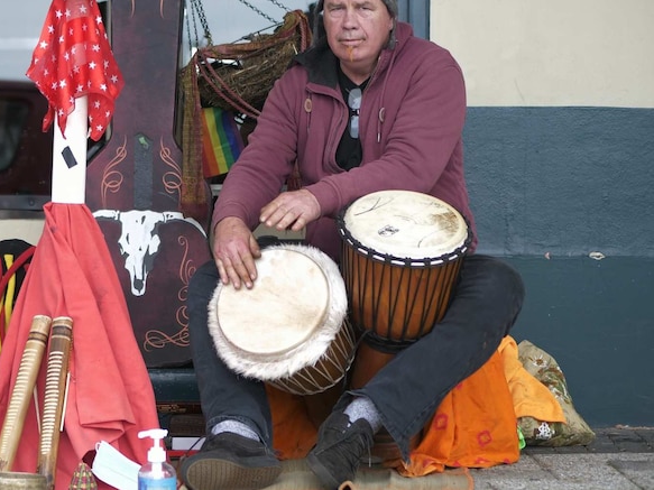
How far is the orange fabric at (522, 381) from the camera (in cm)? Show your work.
Opposite edges: (503, 339), (562, 423)
True span: about 32.9 cm
Apparent span = sqrt((562 - 503)^2 + (423 - 339)^2) = 103 px
Focal length: about 2270 px
Depth = focal length * true span / apparent span = 2270 * 32.9 / 103 = 725.1 cm
